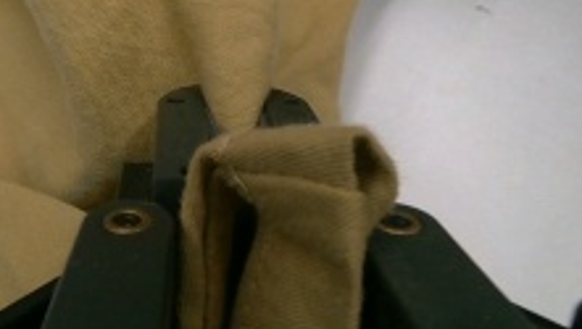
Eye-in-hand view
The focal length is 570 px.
In this picture, how far from the camera is the surface at column 101, row 306?
(a) 8.3 centimeters
(b) 5.9 centimeters
(c) 4.1 centimeters
(d) 2.9 centimeters
-> b
In this picture, how far from the camera is the surface at column 380, row 22?
(a) 10.5 centimeters
(b) 18.2 centimeters
-> b
In this picture, how far from the camera is the surface at column 441, row 264?
(a) 24.9 centimeters
(b) 3.8 centimeters
(c) 7.1 centimeters
(d) 13.3 centimeters
-> c
In this picture, how far from the camera is the surface at column 22, row 222?
(a) 17.5 centimeters
(b) 10.9 centimeters
(c) 28.1 centimeters
(d) 6.8 centimeters
-> b
In this picture, how far from the camera is the surface at column 38, row 93?
(a) 13.3 centimeters
(b) 53.6 centimeters
(c) 26.7 centimeters
(d) 6.6 centimeters
-> a
In this picture, how far from the camera is the surface at column 528, row 117?
(a) 17.4 centimeters
(b) 9.1 centimeters
-> a
From this vantage point, how far off is the surface at column 454, row 267?
(a) 7.1 centimeters
(b) 4.2 centimeters
-> a
